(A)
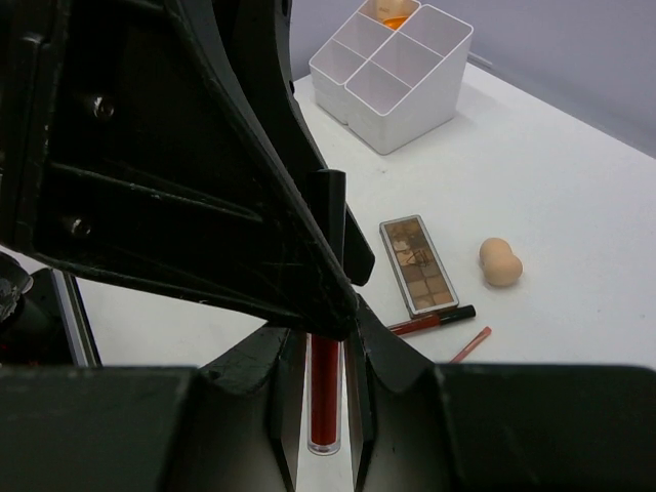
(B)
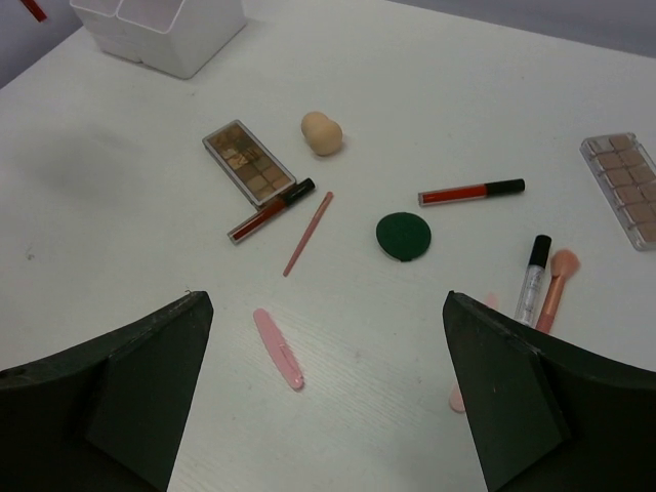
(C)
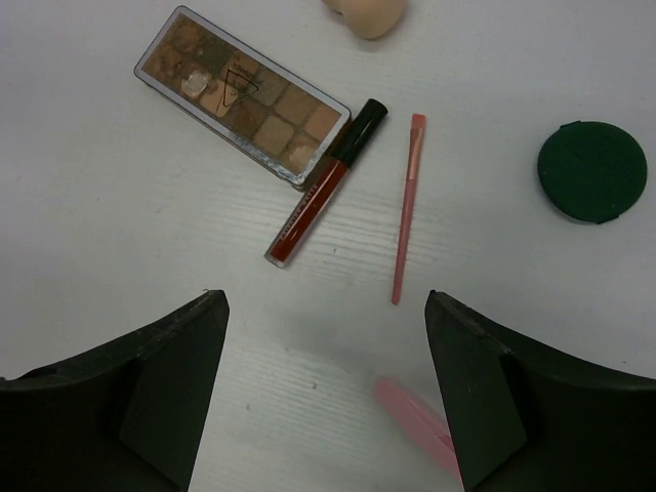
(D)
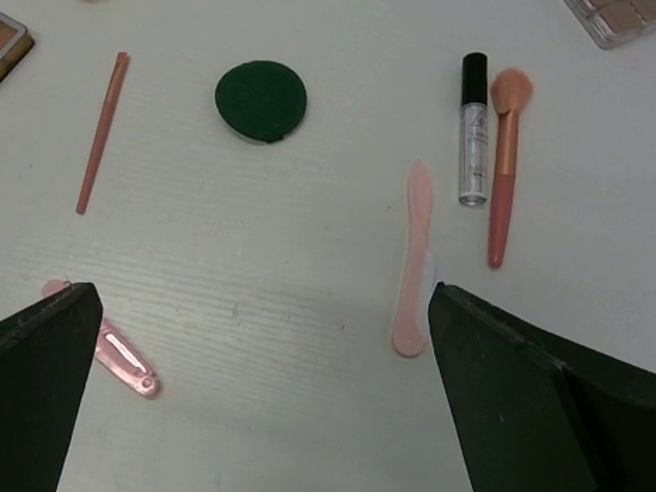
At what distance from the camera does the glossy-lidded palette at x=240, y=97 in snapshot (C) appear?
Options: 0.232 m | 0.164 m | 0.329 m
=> 0.232 m
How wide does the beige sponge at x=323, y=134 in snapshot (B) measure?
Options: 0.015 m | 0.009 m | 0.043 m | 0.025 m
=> 0.043 m
